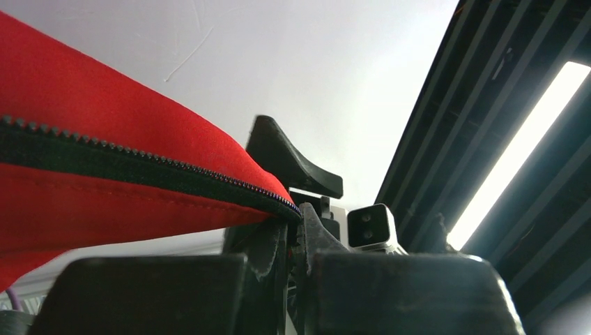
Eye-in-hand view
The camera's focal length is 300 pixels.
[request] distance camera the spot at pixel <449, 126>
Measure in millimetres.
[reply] 2395
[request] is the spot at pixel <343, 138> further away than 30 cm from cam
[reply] yes
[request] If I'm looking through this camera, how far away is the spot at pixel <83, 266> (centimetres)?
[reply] 3.4
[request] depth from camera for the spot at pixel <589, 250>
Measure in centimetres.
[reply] 174.8
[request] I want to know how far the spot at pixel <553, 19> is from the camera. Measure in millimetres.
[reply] 1740
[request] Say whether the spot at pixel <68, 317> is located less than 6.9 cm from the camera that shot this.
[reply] yes
